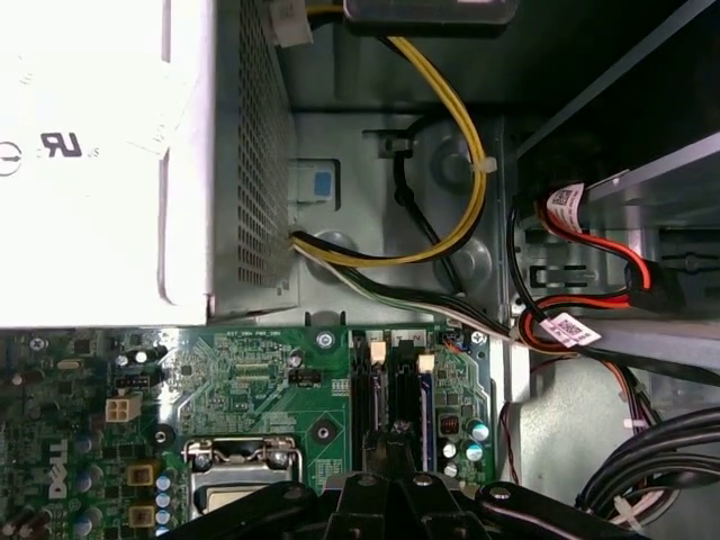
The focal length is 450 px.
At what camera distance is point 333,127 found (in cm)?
22.8

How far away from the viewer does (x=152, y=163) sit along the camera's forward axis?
7.0 cm

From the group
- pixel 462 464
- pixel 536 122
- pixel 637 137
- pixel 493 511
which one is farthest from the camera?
pixel 536 122

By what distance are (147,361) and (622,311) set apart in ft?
0.65

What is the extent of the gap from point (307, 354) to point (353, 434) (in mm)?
42

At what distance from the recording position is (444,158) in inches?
9.03

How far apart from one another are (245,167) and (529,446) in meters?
0.20

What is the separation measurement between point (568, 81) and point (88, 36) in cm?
18.5

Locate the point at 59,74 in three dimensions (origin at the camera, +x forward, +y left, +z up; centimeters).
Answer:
(7.0, 4.8, 3.2)

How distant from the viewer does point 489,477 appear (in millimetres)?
209

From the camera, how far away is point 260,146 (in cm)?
11.8

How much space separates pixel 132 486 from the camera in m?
0.20

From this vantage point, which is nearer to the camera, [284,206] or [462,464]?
[284,206]

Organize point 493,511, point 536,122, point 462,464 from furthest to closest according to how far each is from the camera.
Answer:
point 536,122 > point 462,464 > point 493,511

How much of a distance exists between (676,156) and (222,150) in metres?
0.12

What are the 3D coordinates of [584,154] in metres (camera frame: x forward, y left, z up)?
(0.159, -0.081, 0.044)

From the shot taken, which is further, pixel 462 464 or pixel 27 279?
pixel 462 464

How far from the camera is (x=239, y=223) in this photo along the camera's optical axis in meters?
0.09

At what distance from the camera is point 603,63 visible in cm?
17.3

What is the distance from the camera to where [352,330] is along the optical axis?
0.690 feet

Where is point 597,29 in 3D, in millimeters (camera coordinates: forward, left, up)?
(151, -82, 84)

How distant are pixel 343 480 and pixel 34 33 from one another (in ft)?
0.36

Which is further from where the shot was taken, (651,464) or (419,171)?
(419,171)
